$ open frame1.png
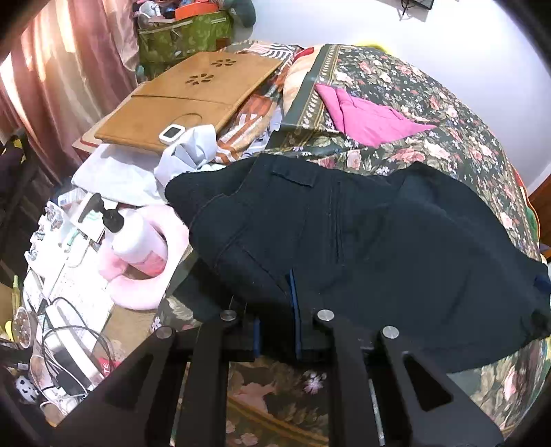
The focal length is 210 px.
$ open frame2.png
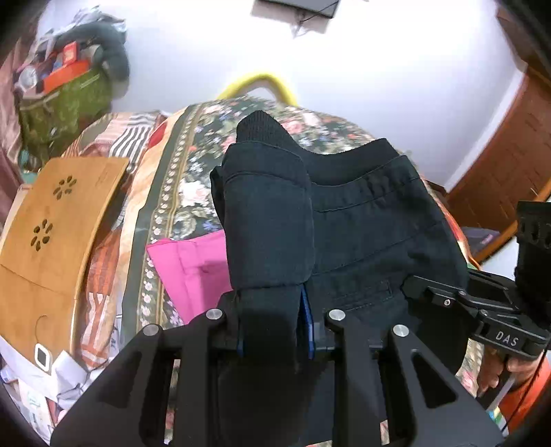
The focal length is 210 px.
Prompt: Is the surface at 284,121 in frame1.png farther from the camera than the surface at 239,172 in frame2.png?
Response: yes

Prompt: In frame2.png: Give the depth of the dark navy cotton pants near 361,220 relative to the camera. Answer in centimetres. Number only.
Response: 16.1

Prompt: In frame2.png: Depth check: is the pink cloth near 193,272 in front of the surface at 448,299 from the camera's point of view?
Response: no

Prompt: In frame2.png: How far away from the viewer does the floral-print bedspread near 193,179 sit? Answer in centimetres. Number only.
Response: 36.3

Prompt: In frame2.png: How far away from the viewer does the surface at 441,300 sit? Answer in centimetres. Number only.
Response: 10.9

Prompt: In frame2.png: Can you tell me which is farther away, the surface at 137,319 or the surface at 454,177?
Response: surface at 454,177

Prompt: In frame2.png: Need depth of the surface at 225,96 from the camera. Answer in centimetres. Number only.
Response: 108.0

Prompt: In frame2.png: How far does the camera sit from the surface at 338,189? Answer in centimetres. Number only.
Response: 16.7

